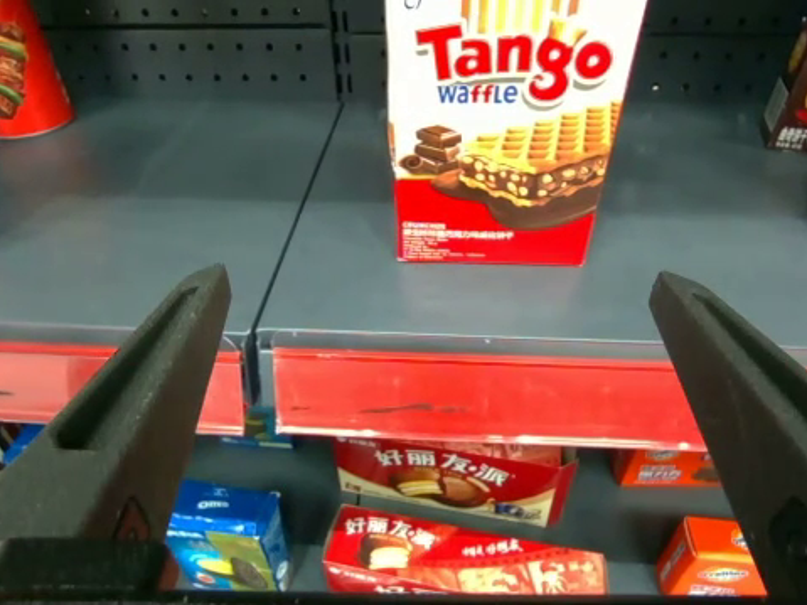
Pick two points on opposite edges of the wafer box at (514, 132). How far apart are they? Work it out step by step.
Real size ≈ 10.3 cm
Edges: (388, 132), (617, 132)
Size in the image = 617 − 388 = 229 px
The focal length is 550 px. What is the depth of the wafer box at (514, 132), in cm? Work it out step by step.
Distance = focal length × real size / size in the image = 550 × 10.3 / 229 = 24.7 cm
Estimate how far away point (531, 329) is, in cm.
25.5
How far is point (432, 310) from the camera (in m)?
0.267
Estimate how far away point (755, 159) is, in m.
0.380
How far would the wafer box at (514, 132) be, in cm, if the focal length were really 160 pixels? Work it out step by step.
Distance = focal length × real size / size in the image = 160 × 10.3 / 229 = 7.2 cm
